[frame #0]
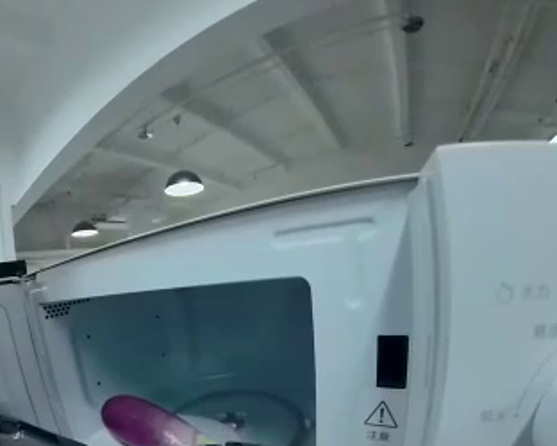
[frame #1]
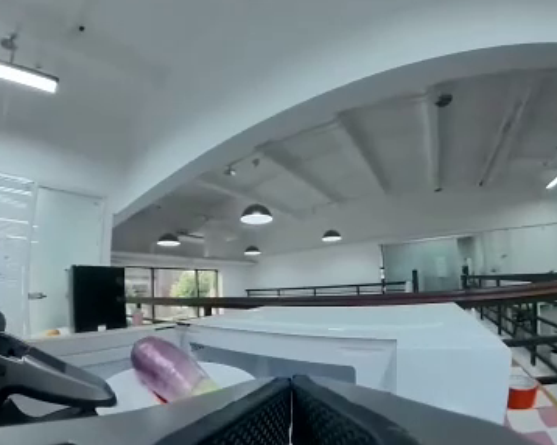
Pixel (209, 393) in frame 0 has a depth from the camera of 0.34m.
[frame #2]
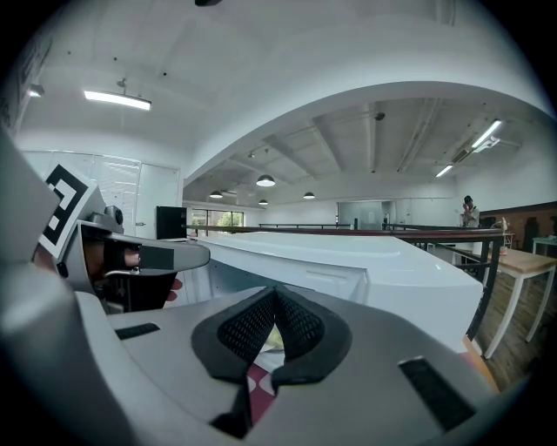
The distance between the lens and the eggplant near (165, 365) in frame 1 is 0.17m.
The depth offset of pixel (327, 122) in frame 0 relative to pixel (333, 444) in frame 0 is 5.28m.
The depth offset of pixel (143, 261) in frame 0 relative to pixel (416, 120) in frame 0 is -5.12m.
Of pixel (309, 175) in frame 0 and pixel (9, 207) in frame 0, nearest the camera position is pixel (9, 207) in frame 0.
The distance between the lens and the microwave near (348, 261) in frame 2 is 0.13m.
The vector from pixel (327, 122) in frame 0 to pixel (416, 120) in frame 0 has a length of 1.72m.
